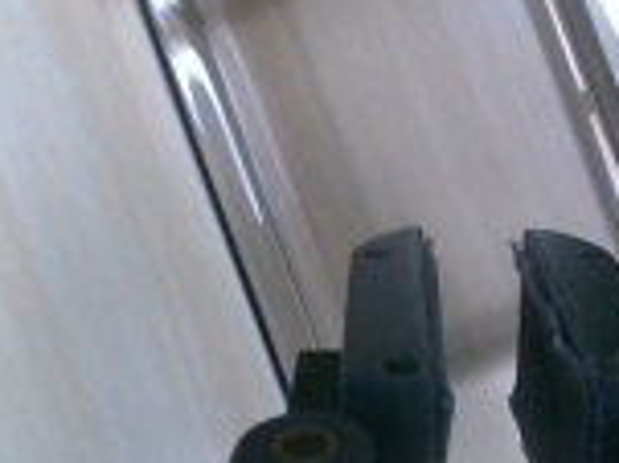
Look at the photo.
**Is the surface at <63, 333> nearer than 70 millimetres to the camera or not? True or false?**
False.

**Tell me the distance from the viewpoint to the surface at <616, 10>. Use millimetres.**
158

**At what distance from the camera does the surface at <301, 71> appear? Use millimetres.**
167

**how far between the surface at <63, 333> and the surface at <444, 268>
Use millimetres.**
74

